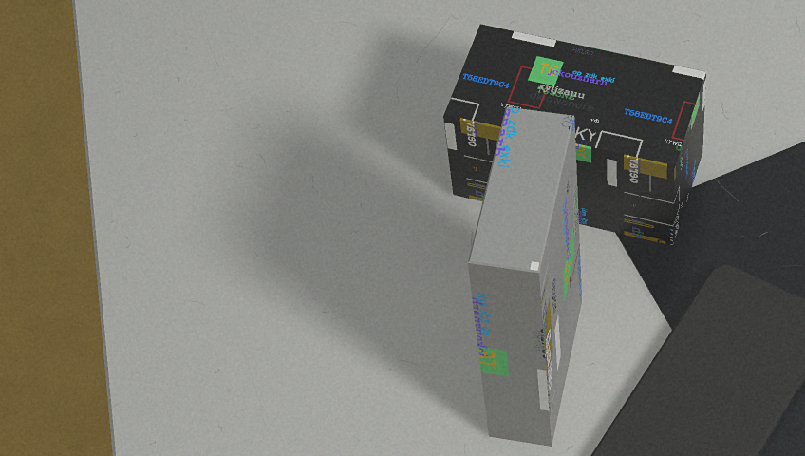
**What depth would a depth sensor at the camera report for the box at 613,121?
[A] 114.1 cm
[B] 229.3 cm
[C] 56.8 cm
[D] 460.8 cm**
A

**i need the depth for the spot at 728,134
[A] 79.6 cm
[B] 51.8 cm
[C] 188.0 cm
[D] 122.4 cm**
D

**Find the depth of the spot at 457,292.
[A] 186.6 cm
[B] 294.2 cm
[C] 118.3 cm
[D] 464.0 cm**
C

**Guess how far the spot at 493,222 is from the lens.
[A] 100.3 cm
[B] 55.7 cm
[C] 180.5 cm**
A

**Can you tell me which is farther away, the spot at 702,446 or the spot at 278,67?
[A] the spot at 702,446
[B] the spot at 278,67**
B

